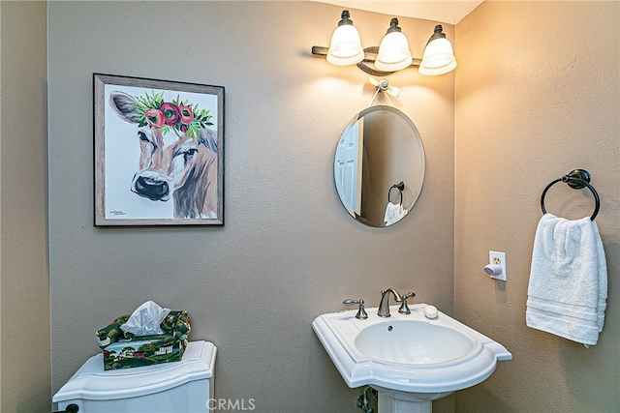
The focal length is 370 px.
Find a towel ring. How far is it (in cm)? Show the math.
Position in the image: (575, 184)
Edge pixels: (547, 185), (596, 191)
Span in the image = sqrt((596 - 547)^2 + (191 - 185)^2) = 49 px
Physical span: about 13.4 cm
Distance = focal length * physical span / span in the image = 370 * 13.4 / 49 = 101.2 cm
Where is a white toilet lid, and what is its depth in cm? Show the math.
Position in the image: (138, 376)
Edge pixels: (54, 396), (213, 361)
Span in the image = sqrt((213 - 54)^2 + (396 - 361)^2) = 163 px
Physical span: about 46.9 cm
Distance = focal length * physical span / span in the image = 370 * 46.9 / 163 = 106.5 cm
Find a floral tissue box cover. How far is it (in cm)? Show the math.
Position in the image: (144, 344)
Edge pixels: (104, 351), (189, 333)
Span in the image = sqrt((189 - 104)^2 + (351 - 333)^2) = 87 px
Physical span: about 26.1 cm
Distance = focal length * physical span / span in the image = 370 * 26.1 / 87 = 111.0 cm
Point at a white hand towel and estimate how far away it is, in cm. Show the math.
Position in the image: (568, 280)
Edge pixels: (565, 219), (570, 339)
Span in the image = sqrt((570 - 565)^2 + (339 - 219)^2) = 120 px
Physical span: about 32.3 cm
Distance = focal length * physical span / span in the image = 370 * 32.3 / 120 = 99.6 cm
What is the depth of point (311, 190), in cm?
135.3
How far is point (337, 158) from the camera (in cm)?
136.9
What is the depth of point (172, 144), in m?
1.217
